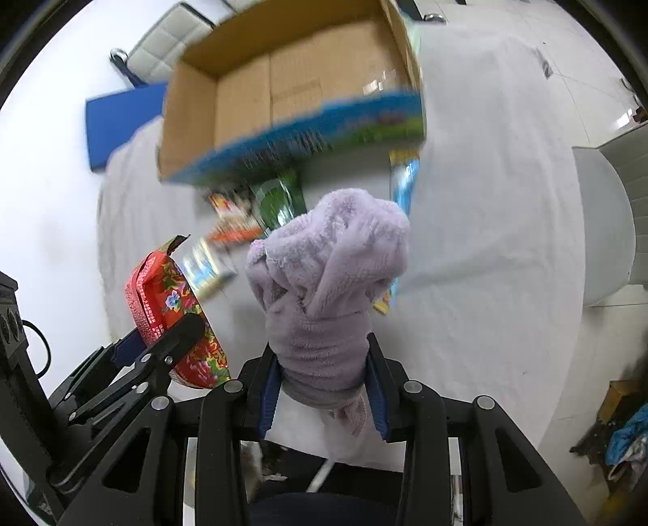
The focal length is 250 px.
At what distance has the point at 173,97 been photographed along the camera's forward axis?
258mm

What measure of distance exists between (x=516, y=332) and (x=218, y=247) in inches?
16.85

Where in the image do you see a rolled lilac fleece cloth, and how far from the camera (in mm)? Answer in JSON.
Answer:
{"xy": [328, 283], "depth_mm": 79}

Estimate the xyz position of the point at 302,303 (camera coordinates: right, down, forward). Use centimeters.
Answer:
(-0.7, 1.0, 8.6)

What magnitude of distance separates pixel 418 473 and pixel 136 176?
740 millimetres

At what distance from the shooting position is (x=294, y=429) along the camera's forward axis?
35.7 centimetres

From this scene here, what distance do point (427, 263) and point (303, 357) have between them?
219mm

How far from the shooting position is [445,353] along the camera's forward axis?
0.263 m

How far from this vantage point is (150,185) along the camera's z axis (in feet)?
1.499

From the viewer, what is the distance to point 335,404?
0.099m

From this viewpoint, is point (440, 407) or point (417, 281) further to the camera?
point (417, 281)

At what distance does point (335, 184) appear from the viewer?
0.972 ft

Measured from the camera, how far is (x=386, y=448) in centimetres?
30.0

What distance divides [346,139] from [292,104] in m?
0.129

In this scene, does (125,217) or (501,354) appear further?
(125,217)

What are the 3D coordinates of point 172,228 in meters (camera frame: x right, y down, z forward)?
(-0.302, -0.091, 0.427)

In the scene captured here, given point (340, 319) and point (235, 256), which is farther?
point (235, 256)

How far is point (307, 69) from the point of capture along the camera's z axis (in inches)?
11.30
